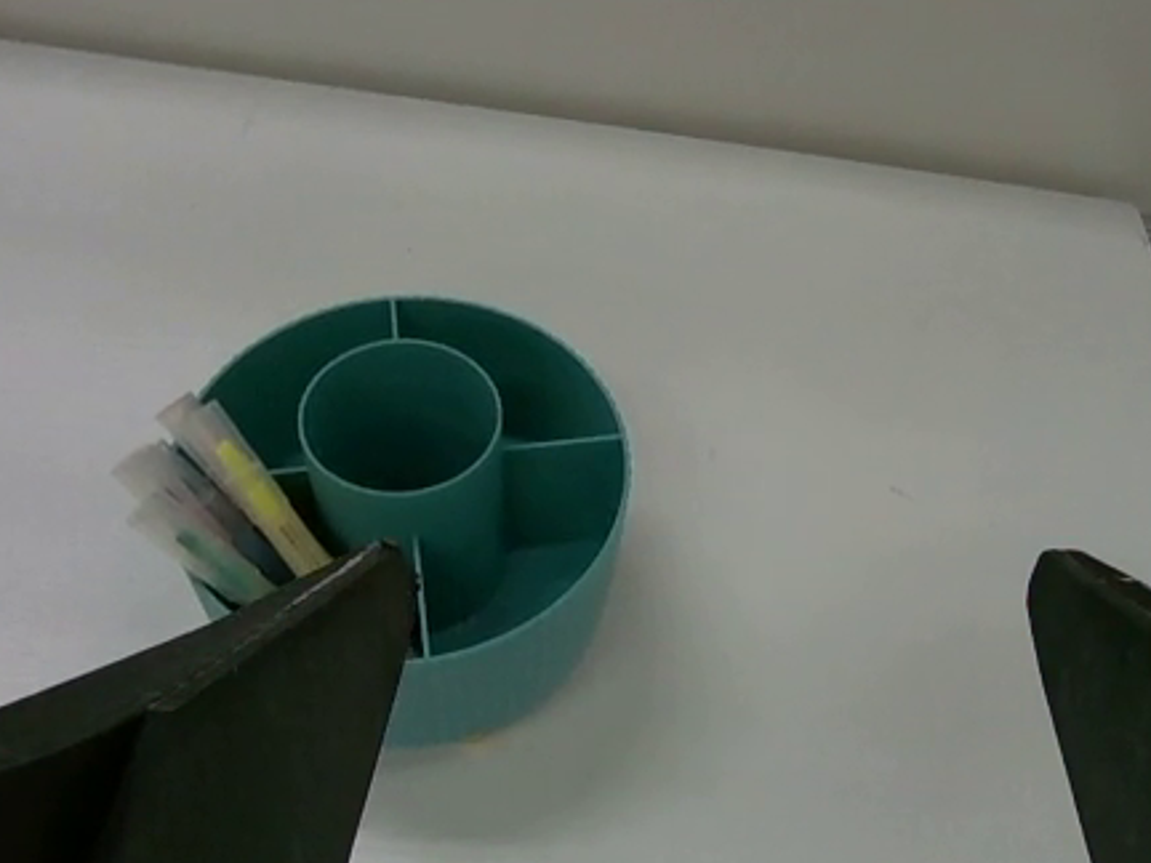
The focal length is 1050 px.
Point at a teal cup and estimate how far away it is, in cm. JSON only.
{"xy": [398, 416], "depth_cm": 36.1}
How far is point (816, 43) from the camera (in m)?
0.577
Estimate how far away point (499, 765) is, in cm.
38.2
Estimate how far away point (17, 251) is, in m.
0.490
